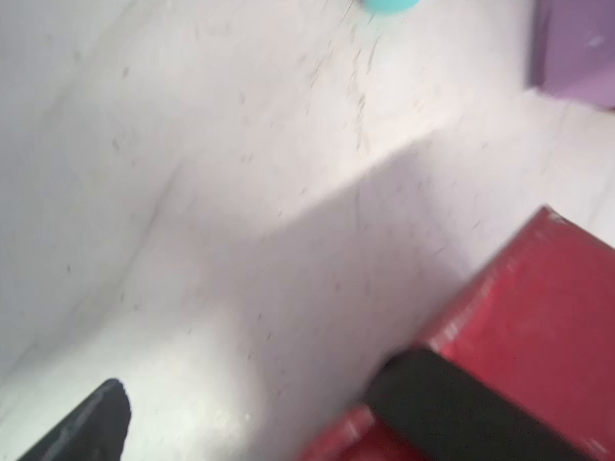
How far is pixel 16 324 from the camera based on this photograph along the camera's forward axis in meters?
0.119

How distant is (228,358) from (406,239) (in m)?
0.099

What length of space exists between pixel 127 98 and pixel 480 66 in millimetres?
181

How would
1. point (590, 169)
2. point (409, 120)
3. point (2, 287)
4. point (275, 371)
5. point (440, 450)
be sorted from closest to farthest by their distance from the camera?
point (440, 450)
point (2, 287)
point (275, 371)
point (409, 120)
point (590, 169)

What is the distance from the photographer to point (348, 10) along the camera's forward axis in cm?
16.0

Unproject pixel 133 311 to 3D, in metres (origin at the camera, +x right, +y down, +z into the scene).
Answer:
(-0.068, 0.029, 0.133)

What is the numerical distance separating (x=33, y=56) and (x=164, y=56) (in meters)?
0.046

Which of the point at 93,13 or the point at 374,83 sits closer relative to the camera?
the point at 93,13

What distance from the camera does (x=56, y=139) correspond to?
0.121 metres

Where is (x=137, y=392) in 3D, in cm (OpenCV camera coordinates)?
(-6.7, 5.9, 13.4)

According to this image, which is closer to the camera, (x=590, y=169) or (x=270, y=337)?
(x=270, y=337)

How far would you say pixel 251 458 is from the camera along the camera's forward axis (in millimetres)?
152

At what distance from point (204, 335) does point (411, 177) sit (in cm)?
12.0

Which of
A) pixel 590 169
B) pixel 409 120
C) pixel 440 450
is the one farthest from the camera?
pixel 590 169

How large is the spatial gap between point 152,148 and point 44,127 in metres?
0.038

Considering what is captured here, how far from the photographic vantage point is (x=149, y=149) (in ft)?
0.434

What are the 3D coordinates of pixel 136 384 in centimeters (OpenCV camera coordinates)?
(-6.7, 5.6, 13.4)

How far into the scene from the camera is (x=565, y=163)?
8.40 inches

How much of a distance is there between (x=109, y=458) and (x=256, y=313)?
0.075 m

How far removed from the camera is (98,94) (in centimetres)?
12.5

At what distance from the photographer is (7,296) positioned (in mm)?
118

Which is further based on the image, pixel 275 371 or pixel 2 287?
pixel 275 371

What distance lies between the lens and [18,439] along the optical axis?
0.397 feet
